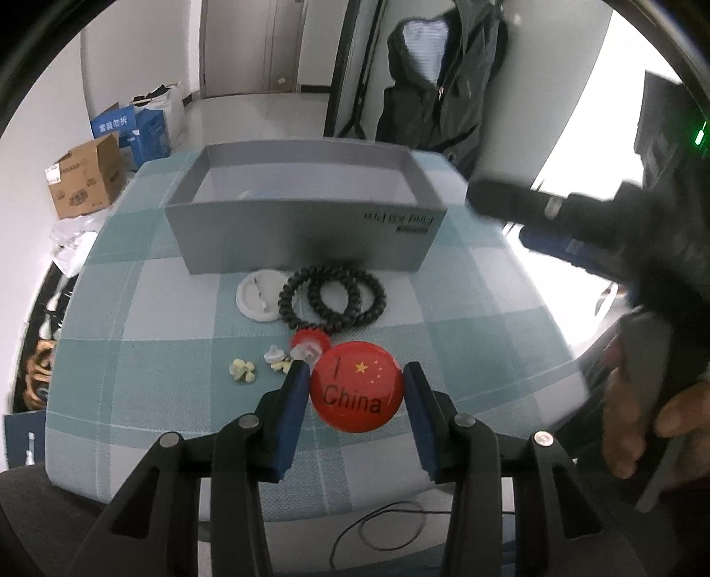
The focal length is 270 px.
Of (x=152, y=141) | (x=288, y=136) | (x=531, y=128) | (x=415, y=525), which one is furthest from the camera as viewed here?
(x=288, y=136)

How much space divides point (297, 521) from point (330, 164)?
0.861 feet

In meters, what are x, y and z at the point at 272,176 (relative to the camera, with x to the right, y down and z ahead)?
(-0.074, -0.114, 0.220)

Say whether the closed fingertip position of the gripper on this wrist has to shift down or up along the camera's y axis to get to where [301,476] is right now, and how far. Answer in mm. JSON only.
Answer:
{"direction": "down", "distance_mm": 55}

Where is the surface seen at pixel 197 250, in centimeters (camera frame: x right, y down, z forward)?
(-10.6, -3.6, 16.0)

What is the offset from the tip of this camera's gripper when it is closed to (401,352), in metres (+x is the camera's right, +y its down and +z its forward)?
(0.030, -0.003, 0.042)

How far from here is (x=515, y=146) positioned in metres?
0.342

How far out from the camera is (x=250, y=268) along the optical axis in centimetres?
18.5

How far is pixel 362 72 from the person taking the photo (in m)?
1.017

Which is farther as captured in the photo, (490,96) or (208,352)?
(490,96)

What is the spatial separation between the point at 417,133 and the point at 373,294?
389 millimetres

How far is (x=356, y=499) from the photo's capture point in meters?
0.116

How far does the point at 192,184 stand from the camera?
0.168 meters

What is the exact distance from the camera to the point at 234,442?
2.54 inches

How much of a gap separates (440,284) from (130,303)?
243mm

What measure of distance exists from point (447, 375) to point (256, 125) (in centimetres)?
167.6

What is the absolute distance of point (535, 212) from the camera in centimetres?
7.8

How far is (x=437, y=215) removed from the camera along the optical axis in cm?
16.7

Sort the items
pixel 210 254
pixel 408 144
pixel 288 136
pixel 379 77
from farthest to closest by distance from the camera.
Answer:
pixel 288 136, pixel 379 77, pixel 408 144, pixel 210 254

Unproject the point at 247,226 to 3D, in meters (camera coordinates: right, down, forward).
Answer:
(-0.065, -0.047, 0.153)

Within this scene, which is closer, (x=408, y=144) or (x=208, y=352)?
(x=208, y=352)

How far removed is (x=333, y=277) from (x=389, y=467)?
124 mm

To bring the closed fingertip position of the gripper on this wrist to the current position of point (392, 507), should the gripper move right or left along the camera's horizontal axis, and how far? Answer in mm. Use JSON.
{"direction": "right", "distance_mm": 20}

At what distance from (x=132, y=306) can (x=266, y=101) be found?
2150 millimetres

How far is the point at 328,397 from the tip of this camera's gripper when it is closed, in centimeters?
2.2

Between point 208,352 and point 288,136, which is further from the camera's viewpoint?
point 288,136

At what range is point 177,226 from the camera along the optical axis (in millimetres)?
140
